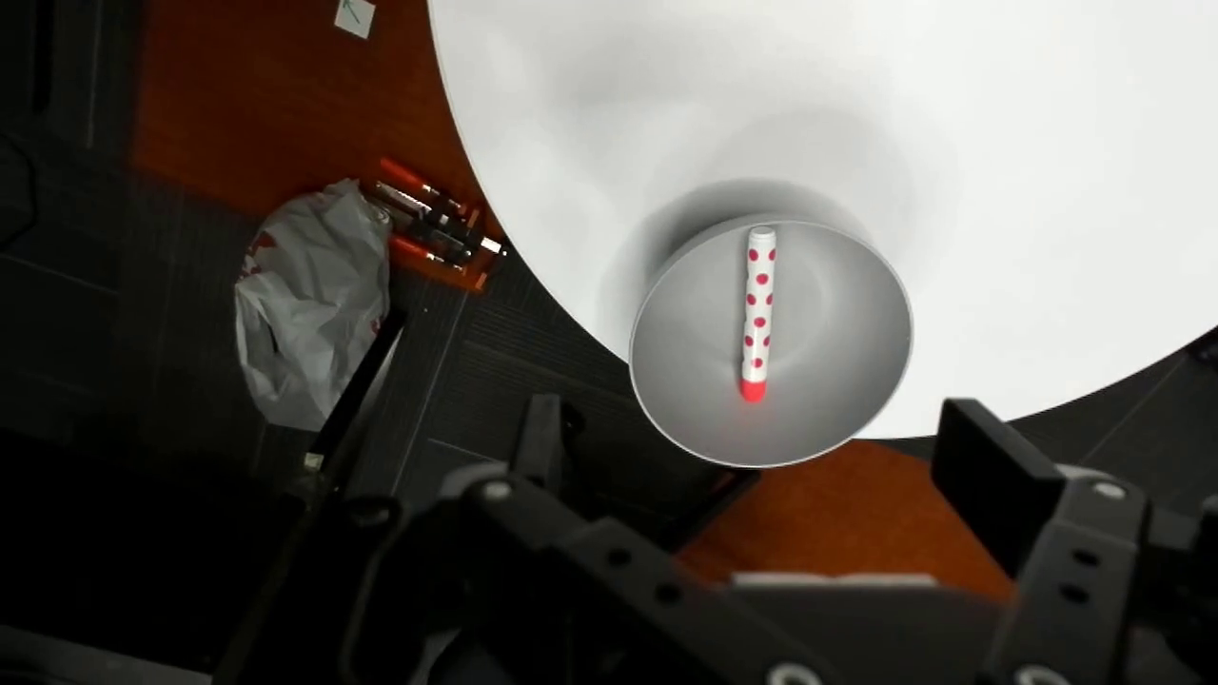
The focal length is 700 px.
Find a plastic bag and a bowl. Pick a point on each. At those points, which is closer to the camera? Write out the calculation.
Plastic bag: at (310, 288), depth ≈ 101.0 cm
Bowl: at (843, 320), depth ≈ 47.3 cm
Depths: 47.3 < 101.0
Answer: bowl
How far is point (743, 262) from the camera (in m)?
0.459
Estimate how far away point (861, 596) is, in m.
0.094
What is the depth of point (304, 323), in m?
1.012
